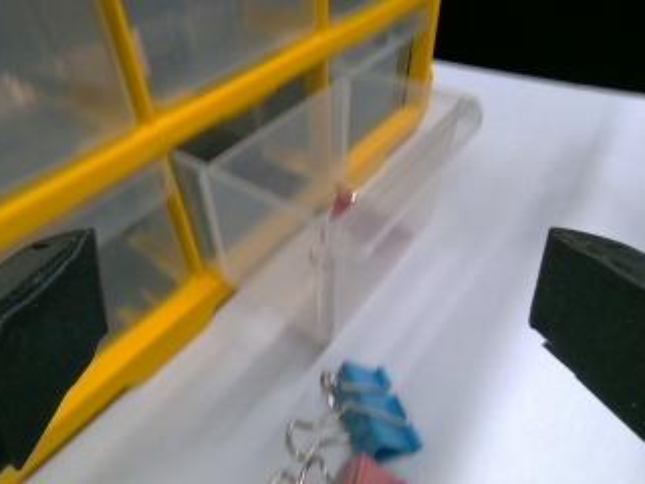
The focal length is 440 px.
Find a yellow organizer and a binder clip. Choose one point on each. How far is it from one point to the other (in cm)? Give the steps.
Yellow organizer: pixel (37, 126), depth ≈ 14.8 cm
Binder clip: pixel (367, 408), depth ≈ 19.1 cm
Offset across the image ≈ 16.5 cm
Depth offset = 19.1 - 14.8 = 4.3 cm
Straight-line distance = √(offset across the image² + depth offset²) = √(16.5² + 4.3²) = 17.1 cm
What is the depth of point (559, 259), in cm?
8.0
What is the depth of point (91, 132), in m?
0.164
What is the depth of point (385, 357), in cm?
23.0
